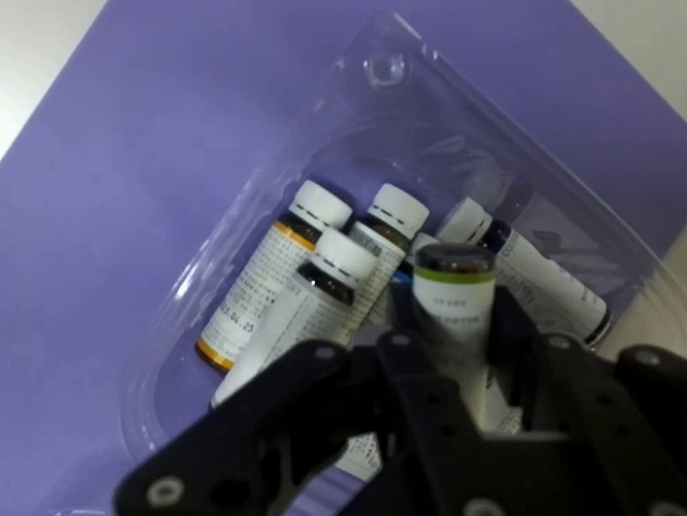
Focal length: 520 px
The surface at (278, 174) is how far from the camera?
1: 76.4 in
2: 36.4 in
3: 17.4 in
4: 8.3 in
4
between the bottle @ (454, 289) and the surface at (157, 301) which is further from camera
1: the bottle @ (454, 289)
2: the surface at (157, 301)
2
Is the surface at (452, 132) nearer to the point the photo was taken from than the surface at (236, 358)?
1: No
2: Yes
1
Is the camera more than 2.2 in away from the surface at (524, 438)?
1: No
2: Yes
2
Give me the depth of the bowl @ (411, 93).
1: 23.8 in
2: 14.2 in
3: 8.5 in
3
